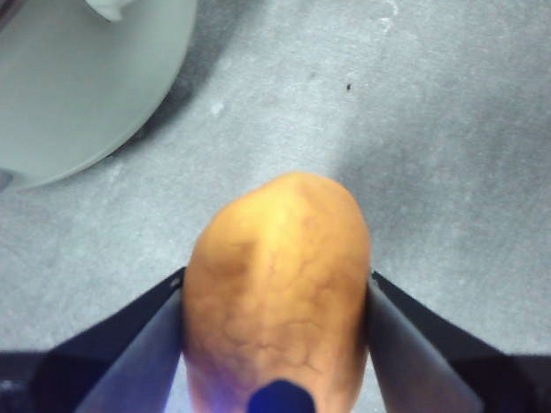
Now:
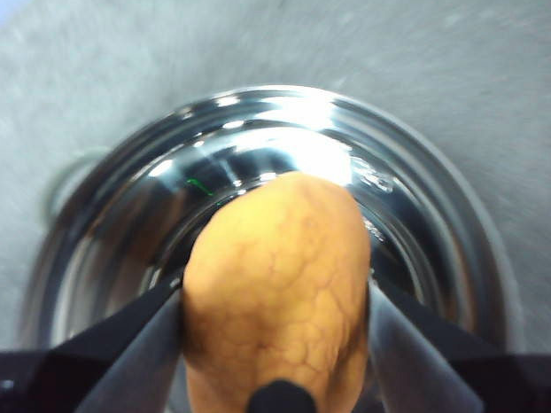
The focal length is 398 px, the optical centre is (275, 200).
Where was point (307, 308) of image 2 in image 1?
moved
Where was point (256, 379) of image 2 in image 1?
moved
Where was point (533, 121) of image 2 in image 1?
out of view
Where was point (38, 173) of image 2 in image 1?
out of view
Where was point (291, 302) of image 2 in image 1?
moved
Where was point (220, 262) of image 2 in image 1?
moved
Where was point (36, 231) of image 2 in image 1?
out of view
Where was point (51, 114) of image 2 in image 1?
out of view
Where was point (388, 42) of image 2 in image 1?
out of view
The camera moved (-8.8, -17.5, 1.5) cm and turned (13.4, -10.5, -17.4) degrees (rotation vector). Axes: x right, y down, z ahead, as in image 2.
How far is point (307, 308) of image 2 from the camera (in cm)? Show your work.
Match in image 1: it moved, so can't triangulate
Estimated depth ≈ 9.7 cm
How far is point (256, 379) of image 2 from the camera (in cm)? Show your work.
Match in image 1: it moved, so can't triangulate
Estimated depth ≈ 9.5 cm
